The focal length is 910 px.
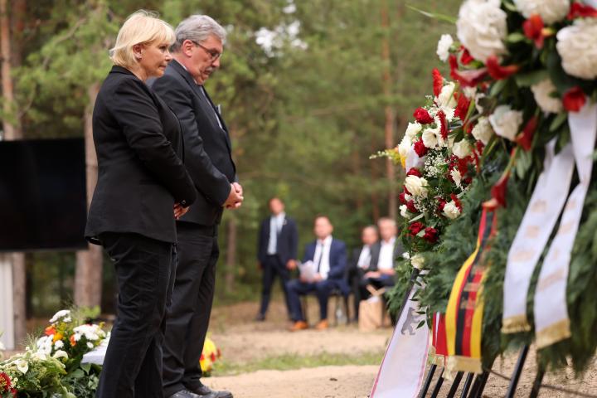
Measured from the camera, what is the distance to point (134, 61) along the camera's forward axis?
14.3 feet

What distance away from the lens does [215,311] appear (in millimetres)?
20141

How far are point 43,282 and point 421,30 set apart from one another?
11158 millimetres

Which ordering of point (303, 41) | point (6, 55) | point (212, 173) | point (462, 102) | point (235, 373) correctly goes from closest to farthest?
point (462, 102)
point (212, 173)
point (235, 373)
point (6, 55)
point (303, 41)

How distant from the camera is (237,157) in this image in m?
19.7

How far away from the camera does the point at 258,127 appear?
17859 mm

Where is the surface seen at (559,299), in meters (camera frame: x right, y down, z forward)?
(0.87, 0.33, 3.01)

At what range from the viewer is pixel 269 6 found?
50.1ft

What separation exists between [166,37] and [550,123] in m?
2.00

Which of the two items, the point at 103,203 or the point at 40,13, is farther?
the point at 40,13

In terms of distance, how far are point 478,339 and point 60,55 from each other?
33.7 feet

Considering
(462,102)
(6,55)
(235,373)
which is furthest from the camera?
(6,55)

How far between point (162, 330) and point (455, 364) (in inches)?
66.2

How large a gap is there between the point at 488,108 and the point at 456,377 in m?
1.55

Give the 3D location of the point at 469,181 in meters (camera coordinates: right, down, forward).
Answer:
(0.84, -0.09, 4.44)

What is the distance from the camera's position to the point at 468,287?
339 centimetres

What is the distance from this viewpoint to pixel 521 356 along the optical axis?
3.47 meters

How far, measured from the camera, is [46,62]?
12789 millimetres

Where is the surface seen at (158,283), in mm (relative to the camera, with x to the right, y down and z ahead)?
(-656, 395, 4250)

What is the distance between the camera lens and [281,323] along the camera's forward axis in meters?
16.5

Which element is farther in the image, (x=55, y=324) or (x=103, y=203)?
(x=55, y=324)

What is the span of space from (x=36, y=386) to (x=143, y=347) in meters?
0.99

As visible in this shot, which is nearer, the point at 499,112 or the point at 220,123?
the point at 499,112
